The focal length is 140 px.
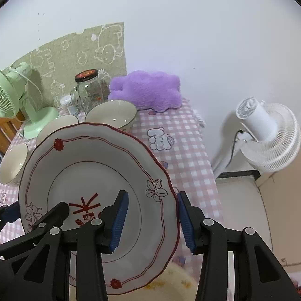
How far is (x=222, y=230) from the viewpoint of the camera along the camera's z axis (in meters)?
0.06

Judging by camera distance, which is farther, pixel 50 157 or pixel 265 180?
pixel 265 180

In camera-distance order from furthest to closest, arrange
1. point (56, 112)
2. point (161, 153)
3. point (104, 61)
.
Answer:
point (56, 112), point (104, 61), point (161, 153)

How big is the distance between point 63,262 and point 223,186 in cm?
120.3

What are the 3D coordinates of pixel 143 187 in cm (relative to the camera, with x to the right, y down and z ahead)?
(-0.6, 3.2, 12.0)

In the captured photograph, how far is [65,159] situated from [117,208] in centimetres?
8.4

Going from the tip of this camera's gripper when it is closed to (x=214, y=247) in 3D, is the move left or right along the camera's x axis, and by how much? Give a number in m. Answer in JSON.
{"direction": "right", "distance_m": 0.028}

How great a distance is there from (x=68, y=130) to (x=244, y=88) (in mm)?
619

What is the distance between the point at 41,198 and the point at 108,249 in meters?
0.12

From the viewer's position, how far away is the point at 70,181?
134 mm

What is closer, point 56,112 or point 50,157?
point 50,157

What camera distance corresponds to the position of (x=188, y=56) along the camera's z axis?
38.4 cm

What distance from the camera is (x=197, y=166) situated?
1.003 ft

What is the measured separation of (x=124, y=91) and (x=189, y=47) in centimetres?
25.6

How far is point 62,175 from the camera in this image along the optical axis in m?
0.13

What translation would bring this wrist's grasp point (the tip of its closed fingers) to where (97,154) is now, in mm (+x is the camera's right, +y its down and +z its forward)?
(-53, -40, 4)

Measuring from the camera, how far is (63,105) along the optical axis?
388 millimetres

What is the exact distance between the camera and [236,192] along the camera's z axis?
0.99m

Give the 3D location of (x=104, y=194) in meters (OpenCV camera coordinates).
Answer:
(-0.046, 0.044, 0.134)

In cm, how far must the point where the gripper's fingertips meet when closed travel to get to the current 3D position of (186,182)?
17.2

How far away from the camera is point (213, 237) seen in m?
0.06

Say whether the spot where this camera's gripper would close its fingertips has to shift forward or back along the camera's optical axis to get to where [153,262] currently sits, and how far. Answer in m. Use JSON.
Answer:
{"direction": "back", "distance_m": 0.036}

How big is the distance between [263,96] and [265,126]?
0.24 m

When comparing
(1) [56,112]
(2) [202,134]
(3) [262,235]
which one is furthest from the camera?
(3) [262,235]

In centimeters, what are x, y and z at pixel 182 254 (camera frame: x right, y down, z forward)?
(5.4, 17.6, 19.1)

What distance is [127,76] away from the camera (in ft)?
1.34

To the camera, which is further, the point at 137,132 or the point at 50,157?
the point at 137,132
